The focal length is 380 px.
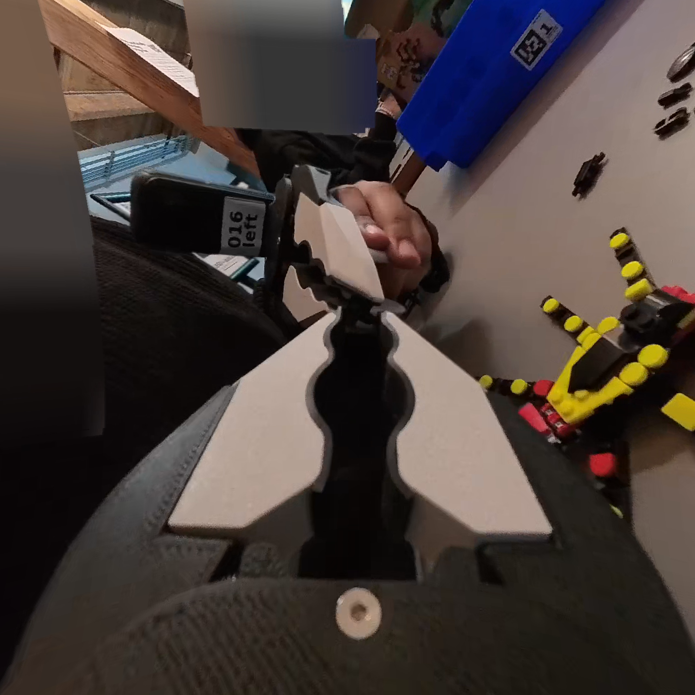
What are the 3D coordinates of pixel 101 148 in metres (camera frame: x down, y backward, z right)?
(-2.271, -4.497, -2.803)

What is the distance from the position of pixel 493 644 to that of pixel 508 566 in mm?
14

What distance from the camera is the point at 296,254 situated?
237 mm

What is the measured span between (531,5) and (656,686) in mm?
497

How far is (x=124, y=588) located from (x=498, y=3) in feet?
1.635

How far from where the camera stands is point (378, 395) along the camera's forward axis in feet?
0.939

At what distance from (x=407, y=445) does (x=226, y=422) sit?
1.56 inches

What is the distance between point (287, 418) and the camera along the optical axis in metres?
0.086

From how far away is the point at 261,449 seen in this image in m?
0.078

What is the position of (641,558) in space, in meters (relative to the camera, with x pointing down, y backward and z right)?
(0.033, -0.058, 0.046)

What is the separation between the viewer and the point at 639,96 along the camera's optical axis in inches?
9.15

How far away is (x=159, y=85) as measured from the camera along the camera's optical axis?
1684 millimetres

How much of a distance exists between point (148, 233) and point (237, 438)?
196mm

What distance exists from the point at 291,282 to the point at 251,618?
0.592 feet

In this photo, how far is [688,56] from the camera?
0.670 ft

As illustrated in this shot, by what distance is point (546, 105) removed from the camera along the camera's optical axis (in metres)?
0.352

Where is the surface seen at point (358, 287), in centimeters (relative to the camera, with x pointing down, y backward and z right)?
(-2.3, -15.0, 0.4)

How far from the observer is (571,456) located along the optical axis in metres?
0.153
